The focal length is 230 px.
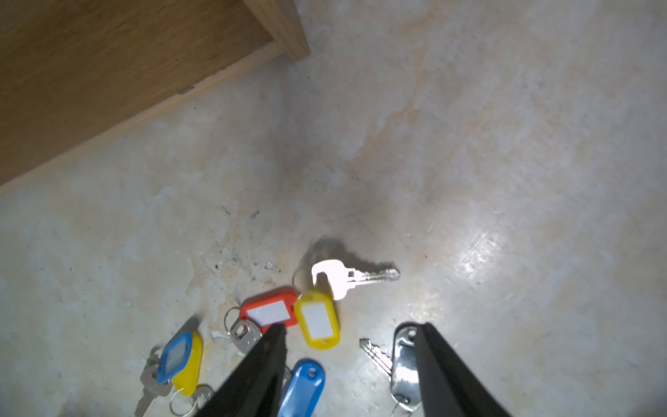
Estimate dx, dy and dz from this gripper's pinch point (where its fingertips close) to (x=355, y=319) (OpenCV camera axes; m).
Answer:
(0.010, 0.019, 0.057)

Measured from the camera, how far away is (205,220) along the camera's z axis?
0.534 feet

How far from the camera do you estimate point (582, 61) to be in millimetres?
121

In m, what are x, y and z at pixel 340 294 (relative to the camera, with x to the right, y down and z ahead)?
(0.000, 0.053, 0.149)

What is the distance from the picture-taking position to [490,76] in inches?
5.06

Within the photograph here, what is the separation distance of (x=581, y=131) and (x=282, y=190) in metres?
0.170

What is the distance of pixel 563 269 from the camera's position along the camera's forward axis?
0.130 meters

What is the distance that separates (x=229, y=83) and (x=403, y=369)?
20.5cm

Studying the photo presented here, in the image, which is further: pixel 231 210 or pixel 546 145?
pixel 231 210

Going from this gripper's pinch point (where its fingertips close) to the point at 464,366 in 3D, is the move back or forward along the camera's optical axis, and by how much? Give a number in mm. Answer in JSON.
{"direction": "back", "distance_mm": 24}

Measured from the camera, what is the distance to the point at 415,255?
0.142 m

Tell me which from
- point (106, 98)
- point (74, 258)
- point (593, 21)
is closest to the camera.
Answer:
point (593, 21)

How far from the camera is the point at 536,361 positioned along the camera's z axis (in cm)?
13.7

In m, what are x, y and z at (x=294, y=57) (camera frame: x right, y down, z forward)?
(-0.028, -0.082, 0.139)

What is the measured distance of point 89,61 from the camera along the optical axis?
0.140 meters

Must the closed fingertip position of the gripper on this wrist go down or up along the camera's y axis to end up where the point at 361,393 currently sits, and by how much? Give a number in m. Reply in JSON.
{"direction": "down", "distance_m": 0.067}

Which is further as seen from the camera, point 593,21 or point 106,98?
point 106,98

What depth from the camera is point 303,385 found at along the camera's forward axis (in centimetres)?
15.9

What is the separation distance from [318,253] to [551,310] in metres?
0.139

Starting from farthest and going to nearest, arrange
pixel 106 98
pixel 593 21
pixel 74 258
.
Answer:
1. pixel 74 258
2. pixel 106 98
3. pixel 593 21

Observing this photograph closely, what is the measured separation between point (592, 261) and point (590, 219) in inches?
0.88

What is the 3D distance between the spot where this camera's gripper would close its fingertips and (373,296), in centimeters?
5.7

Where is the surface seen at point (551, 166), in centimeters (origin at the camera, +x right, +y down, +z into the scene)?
(11.5, -2.0, 12.7)

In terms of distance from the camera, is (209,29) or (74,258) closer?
(209,29)

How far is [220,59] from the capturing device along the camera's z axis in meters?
0.129

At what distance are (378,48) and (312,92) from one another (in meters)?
0.045

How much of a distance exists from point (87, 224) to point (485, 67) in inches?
11.49
